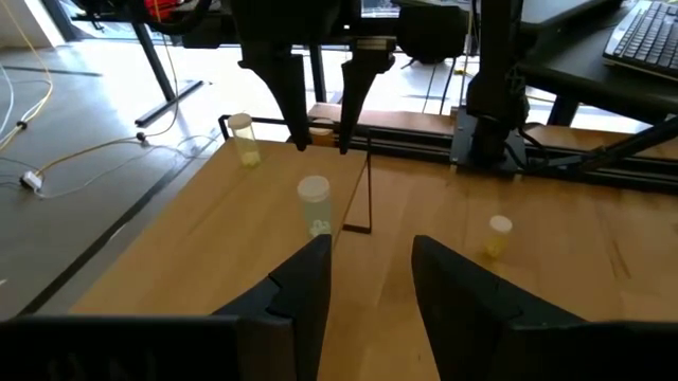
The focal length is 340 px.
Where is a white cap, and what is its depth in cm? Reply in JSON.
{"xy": [314, 185], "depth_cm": 29.4}
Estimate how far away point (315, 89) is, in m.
2.170
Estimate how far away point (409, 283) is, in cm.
45.1
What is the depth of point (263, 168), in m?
0.414
